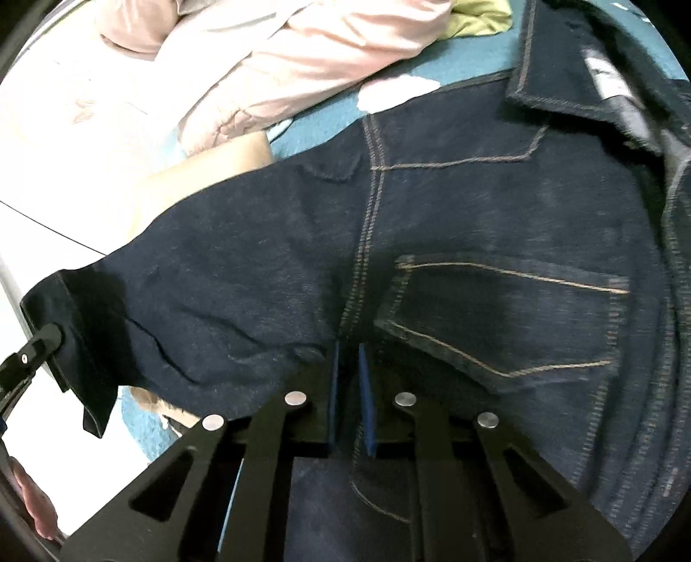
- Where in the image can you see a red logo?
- I don't see a red logo.
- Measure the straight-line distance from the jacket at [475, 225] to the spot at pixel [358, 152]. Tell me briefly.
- Close to 12.2 centimetres.
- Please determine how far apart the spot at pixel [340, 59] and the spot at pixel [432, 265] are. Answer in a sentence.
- I'd say 22.4 centimetres.
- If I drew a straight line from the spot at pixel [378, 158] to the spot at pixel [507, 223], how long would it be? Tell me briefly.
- Just about 11.6 centimetres.
